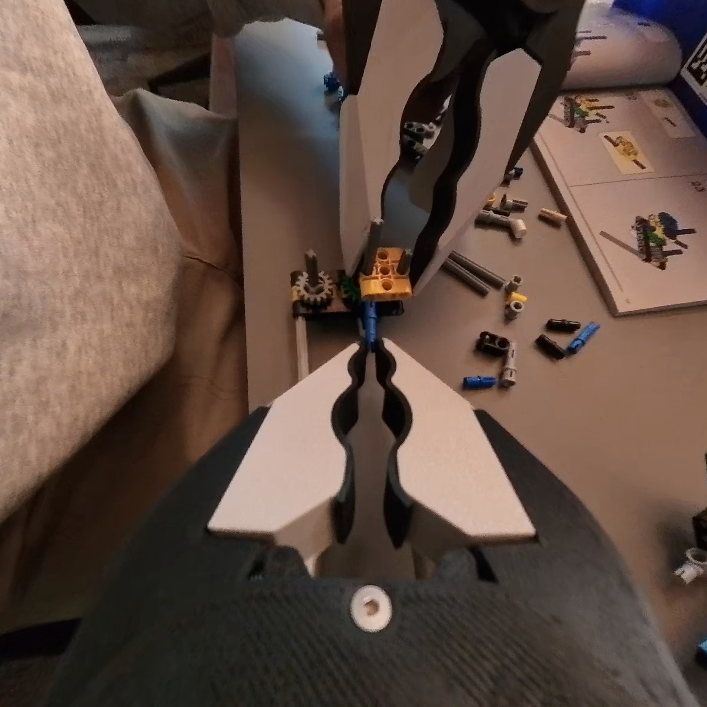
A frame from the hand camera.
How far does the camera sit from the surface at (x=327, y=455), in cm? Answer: approx. 7.9 cm
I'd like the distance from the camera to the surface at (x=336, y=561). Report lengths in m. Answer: approx. 0.136 m
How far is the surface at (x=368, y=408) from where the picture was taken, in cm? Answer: approx. 16.4 cm
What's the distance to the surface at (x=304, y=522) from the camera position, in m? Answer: approx. 0.065 m
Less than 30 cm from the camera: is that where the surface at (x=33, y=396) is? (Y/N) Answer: Y
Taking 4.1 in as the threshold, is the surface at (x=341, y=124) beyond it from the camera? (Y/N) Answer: Y
